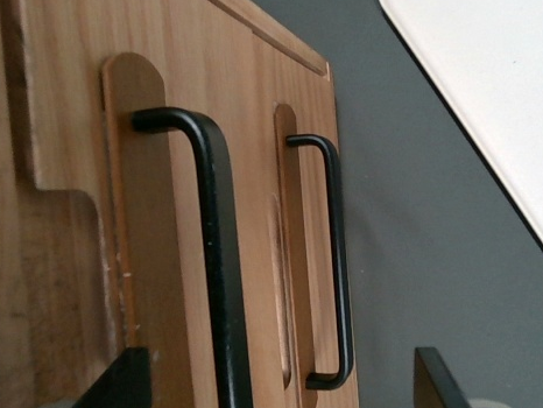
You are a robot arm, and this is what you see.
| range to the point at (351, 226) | 41.2 cm |
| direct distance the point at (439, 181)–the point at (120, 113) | 29.5 cm |
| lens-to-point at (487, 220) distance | 36.2 cm |
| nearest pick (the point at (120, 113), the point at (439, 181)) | the point at (120, 113) |
